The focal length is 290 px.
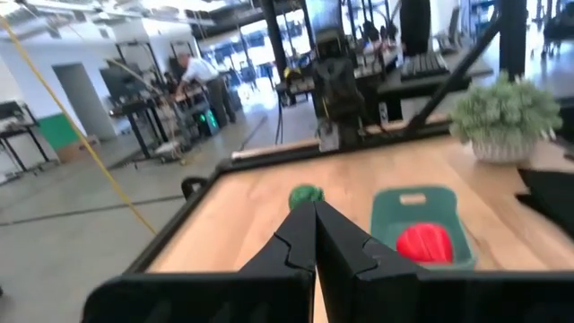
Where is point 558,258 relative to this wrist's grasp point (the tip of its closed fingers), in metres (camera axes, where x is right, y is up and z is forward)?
(0.277, -0.082, 0.197)

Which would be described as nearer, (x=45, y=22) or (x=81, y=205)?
(x=81, y=205)

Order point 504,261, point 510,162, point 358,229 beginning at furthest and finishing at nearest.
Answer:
1. point 510,162
2. point 504,261
3. point 358,229

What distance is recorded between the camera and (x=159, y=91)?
403.7 centimetres

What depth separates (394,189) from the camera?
414 millimetres

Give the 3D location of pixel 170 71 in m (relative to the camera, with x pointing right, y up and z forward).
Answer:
(-1.944, 1.528, 4.743)

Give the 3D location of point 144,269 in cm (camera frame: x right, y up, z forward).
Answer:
(-23.6, -17.2, 47.1)

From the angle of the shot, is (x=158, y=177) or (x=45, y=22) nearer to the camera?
(x=158, y=177)

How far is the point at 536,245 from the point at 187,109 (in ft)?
16.325

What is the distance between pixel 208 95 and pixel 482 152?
4895 millimetres

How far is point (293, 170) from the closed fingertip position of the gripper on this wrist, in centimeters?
59.8

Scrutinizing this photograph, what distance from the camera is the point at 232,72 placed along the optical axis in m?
5.012

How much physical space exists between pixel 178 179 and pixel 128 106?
52.20 inches

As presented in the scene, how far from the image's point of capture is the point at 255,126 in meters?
4.746

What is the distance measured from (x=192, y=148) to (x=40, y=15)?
332.2cm

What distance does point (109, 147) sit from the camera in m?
5.551

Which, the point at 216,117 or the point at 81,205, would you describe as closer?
the point at 81,205

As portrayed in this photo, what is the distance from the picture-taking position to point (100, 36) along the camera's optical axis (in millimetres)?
5031

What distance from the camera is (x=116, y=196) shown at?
3472 millimetres

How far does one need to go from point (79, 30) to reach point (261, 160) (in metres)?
5.872

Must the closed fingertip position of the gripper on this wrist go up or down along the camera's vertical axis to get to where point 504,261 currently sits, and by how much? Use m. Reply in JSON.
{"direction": "down", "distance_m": 0.089}

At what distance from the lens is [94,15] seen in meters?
4.898

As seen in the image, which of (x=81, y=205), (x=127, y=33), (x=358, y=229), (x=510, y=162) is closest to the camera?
(x=358, y=229)

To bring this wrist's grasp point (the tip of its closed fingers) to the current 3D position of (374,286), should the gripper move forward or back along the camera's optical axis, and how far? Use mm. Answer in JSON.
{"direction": "back", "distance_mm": 58}

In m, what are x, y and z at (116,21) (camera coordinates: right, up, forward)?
(-3.002, 2.485, 4.981)

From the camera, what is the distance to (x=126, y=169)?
178.26 inches

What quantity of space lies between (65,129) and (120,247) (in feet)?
14.189
